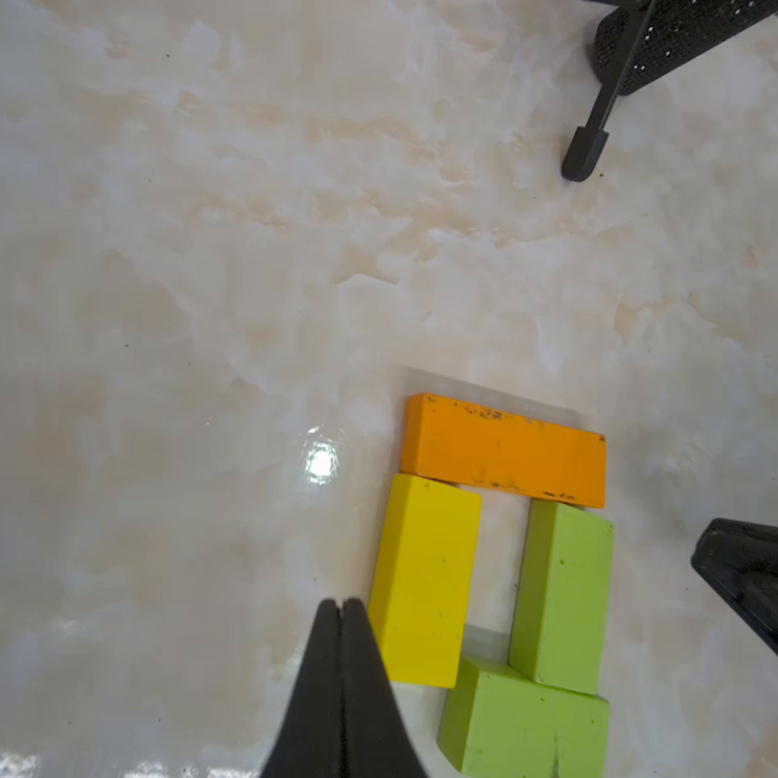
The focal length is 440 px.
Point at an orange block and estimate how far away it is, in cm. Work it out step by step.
Pixel: (472, 444)
Edges: (499, 489), (513, 414)
Size in pixels = √((513 - 499)² + (489 - 414)²) = 76 px
Physical size ≈ 2.7 cm
Depth = focal length × physical size / size in pixels = 440 × 2.7 / 76 = 15.6 cm
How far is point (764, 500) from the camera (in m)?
0.227
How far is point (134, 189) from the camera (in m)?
0.148
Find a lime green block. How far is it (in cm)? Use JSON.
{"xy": [519, 727], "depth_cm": 15.0}
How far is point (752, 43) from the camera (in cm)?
28.7
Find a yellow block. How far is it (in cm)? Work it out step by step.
Pixel: (420, 592)
Edges: (375, 574), (469, 589)
Size in pixels = √((469 - 375)² + (589 - 574)²) = 95 px
Physical size ≈ 3.3 cm
Depth = focal length × physical size / size in pixels = 440 × 3.3 / 95 = 15.3 cm
